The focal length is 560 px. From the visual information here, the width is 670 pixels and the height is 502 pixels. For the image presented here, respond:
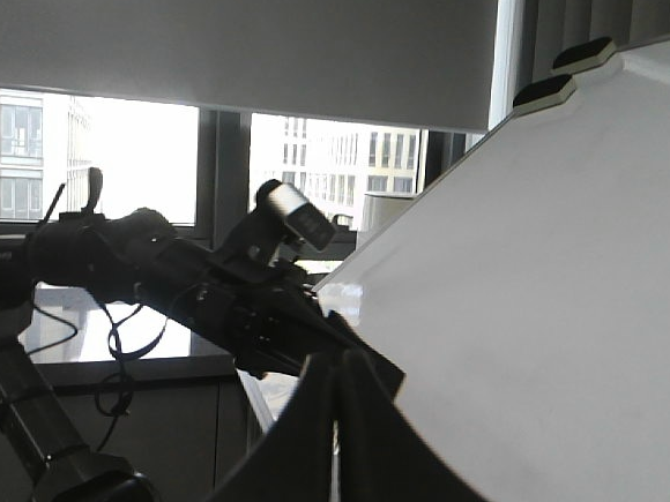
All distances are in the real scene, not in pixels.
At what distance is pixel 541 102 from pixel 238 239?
2.553ft

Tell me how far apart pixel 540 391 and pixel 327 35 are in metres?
1.29

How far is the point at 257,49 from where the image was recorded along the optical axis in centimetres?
149.9

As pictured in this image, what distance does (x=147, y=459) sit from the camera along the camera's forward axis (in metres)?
1.03

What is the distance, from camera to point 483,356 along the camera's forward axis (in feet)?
1.89

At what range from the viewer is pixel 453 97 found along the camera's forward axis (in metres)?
1.68

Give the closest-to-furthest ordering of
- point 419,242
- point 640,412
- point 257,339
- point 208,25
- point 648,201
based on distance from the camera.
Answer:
point 257,339
point 640,412
point 648,201
point 419,242
point 208,25

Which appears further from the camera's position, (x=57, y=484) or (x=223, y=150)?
(x=223, y=150)

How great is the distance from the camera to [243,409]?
1.05m

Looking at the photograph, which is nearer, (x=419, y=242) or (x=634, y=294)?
(x=634, y=294)

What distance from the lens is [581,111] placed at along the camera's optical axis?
890mm

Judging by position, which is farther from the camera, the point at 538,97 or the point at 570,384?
the point at 538,97

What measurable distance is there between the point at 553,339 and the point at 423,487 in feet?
1.64

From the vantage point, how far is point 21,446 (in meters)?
0.50

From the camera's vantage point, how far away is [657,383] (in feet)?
1.37

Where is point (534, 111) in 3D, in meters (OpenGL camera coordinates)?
(0.359, 0.252, -1.016)

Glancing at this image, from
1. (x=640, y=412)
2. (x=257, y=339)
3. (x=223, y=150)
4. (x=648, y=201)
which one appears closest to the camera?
(x=257, y=339)

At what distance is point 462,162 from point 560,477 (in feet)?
2.42

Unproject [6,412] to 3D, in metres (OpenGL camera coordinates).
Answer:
(-0.290, -0.143, -0.509)

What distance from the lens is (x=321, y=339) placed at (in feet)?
1.12

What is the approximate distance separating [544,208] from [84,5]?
3.931 feet

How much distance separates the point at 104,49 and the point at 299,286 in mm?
1260

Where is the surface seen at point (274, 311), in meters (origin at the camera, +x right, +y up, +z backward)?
(-0.037, -0.037, -0.349)
